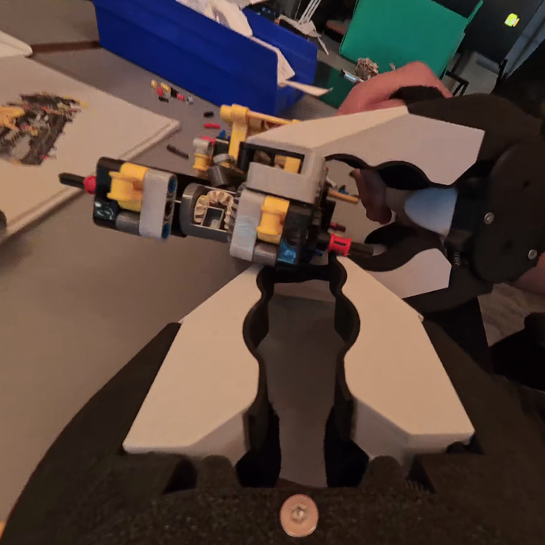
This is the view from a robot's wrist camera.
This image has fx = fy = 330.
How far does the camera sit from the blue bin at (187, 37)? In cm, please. ~47.6 centimetres
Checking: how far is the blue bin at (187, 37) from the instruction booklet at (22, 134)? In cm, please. ~26.9 centimetres
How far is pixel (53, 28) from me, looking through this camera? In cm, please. ~53.8 centimetres
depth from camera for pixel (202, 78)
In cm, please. ~50.3 centimetres
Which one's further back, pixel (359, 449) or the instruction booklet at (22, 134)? The instruction booklet at (22, 134)
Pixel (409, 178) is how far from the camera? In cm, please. ~14.8 centimetres
